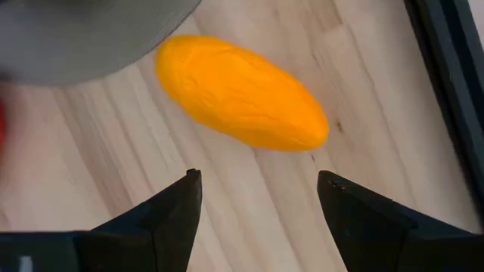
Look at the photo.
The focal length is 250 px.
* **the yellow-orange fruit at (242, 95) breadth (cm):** 5
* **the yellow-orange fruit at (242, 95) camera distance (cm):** 13
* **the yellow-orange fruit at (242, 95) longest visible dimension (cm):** 11
